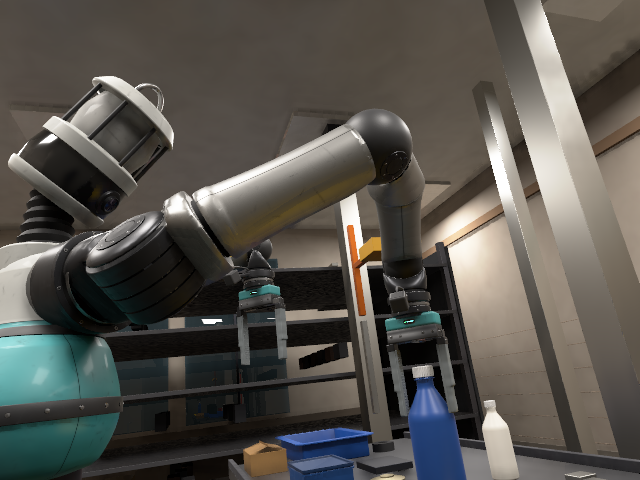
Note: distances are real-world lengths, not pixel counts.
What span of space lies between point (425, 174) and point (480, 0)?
8.473 feet

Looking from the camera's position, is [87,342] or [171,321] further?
[171,321]

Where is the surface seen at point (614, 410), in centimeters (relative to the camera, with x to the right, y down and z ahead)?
(103.6, 60.0, 154.5)

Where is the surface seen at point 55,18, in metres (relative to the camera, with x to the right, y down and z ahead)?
(-1.632, -1.366, 2.709)

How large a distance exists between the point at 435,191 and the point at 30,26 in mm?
4560

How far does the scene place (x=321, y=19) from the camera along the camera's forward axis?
9.664 ft

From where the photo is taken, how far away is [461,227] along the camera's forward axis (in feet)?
19.403

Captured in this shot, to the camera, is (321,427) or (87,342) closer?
(87,342)

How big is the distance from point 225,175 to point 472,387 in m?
3.261

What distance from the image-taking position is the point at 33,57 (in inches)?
117.32

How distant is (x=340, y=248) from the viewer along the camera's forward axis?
3759mm

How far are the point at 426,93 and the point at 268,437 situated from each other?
3252 millimetres

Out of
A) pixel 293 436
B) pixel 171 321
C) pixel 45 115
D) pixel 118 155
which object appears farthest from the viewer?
pixel 171 321

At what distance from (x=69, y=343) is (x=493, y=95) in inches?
149.56

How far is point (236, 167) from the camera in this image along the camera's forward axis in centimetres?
470.8

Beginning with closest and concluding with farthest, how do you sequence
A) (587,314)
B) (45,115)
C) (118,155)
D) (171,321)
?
(118,155) → (587,314) → (45,115) → (171,321)

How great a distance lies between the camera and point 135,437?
5143 mm

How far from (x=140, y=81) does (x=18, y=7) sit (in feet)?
2.783

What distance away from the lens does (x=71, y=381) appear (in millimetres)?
440

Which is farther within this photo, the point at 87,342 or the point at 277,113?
the point at 277,113

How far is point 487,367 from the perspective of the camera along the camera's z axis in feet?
17.841

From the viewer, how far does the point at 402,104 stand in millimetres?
3960

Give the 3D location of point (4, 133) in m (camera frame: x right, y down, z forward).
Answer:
(-2.673, -0.902, 3.721)
